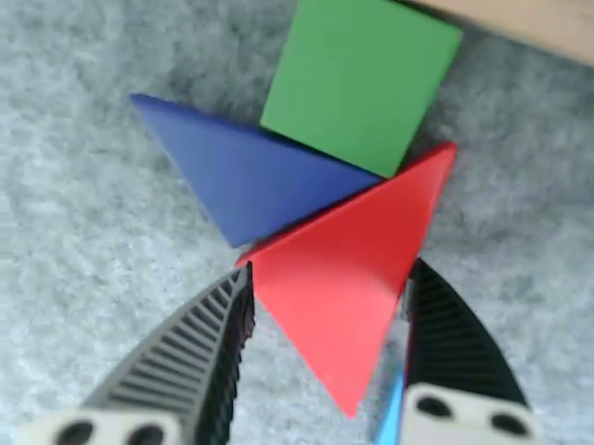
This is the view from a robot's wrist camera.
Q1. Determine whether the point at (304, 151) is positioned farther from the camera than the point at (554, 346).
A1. no

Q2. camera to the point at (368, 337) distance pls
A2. 12.7 cm

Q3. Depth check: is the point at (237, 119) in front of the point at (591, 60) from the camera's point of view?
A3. no

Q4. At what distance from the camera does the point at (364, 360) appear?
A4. 13.1 cm

